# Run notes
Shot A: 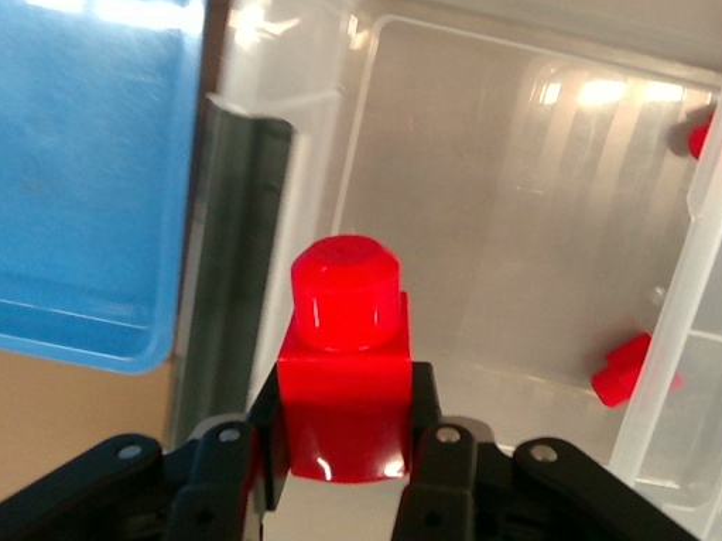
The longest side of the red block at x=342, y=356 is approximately 0.061 m.
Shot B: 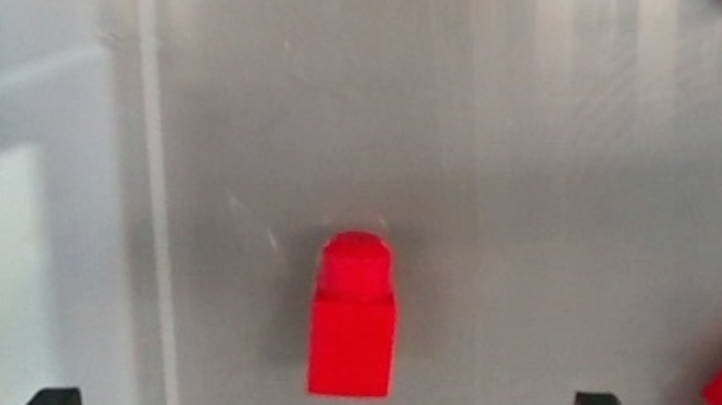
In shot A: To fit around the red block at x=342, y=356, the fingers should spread 0.031 m.
